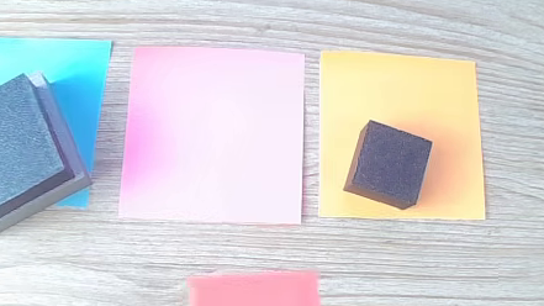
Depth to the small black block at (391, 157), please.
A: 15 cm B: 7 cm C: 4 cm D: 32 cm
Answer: D
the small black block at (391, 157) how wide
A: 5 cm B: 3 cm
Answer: A
